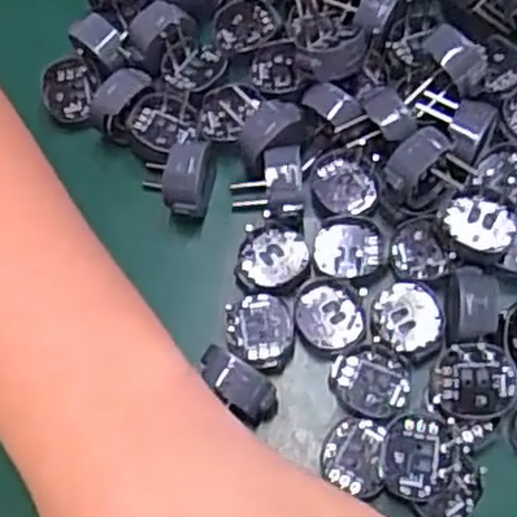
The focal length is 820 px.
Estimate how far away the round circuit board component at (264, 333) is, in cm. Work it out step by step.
Opposite edges: (262, 293), (262, 371)
Real span ≈ 2.9 cm
Span in pixels = 371 - 293 = 78 px
Distance from the camera = focal length * real span / span in pixels = 820 * 2.9 / 78 = 30.5 cm
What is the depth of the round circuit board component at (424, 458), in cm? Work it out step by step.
Opposite edges: (419, 413), (419, 502)
Real span ≈ 3.0 cm
Span in pixels = 502 - 413 = 89 px
Distance from the camera = focal length * real span / span in pixels = 820 * 3.0 / 89 = 27.6 cm
